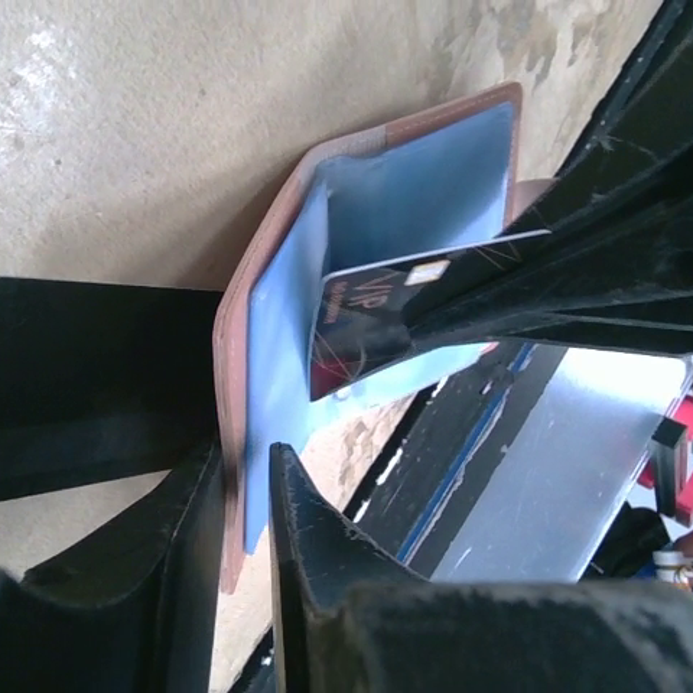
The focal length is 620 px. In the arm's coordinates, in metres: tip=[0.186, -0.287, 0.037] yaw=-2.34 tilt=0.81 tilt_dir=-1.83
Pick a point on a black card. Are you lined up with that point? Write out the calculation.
Black card: at (88, 410)
Going straight down, the gripper lands at: (171, 401)
Error right in the picture ≈ -0.024 m
Error up in the picture ≈ 0.007 m
Picture right, in the arm's axes = (cos(yaw), sin(yaw)) = (cos(-2.34), sin(-2.34)) = (-0.696, -0.718)
Picture up, in the arm's axes = (-sin(yaw), cos(yaw)) = (0.718, -0.696)
Move = error right × picture right + error up × picture up = -0.024 × (-0.696, -0.718) + 0.007 × (0.718, -0.696) = (0.022, 0.012) m
New position = tip + move = (0.186, -0.287) + (0.022, 0.012) = (0.208, -0.275) m
Distance to move = √(0.022² + 0.012²) = 0.025 m
Lined up (within 0.02 m)? 0.025 ≥ 0.02, so no
